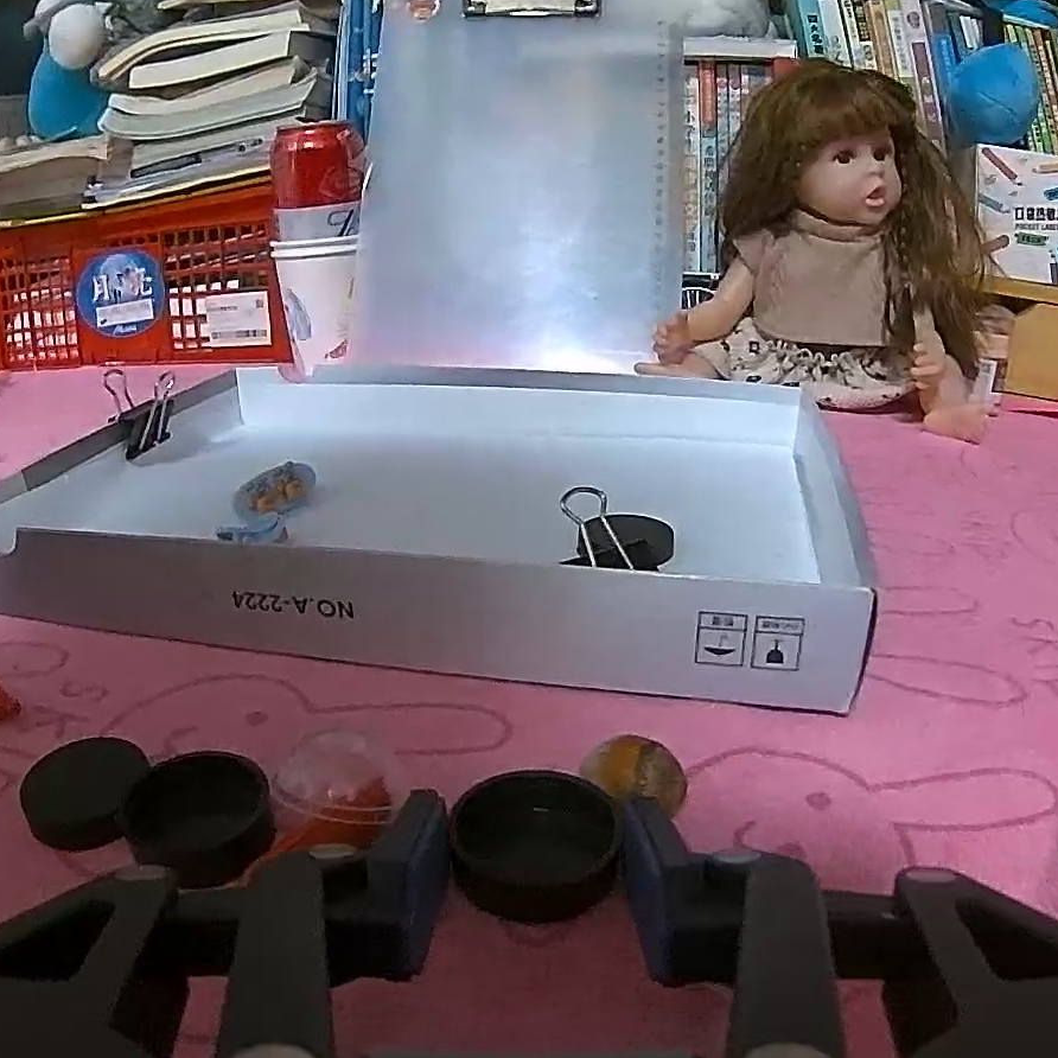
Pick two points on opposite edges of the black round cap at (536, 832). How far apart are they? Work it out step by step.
Real size ≈ 2.9 cm
Edges: (536, 770), (536, 923)
Apparent size = 923 - 770 = 153 px
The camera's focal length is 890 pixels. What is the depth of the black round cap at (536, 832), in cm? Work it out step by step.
Depth = focal length · real size / apparent size = 890 · 2.9 / 153 = 16.9 cm
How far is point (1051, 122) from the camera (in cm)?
51.5
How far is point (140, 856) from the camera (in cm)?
15.4
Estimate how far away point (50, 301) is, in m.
0.709
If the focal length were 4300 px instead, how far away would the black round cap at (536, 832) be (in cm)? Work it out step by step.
Depth = focal length · real size / apparent size = 4300 · 2.9 / 153 = 81.5 cm
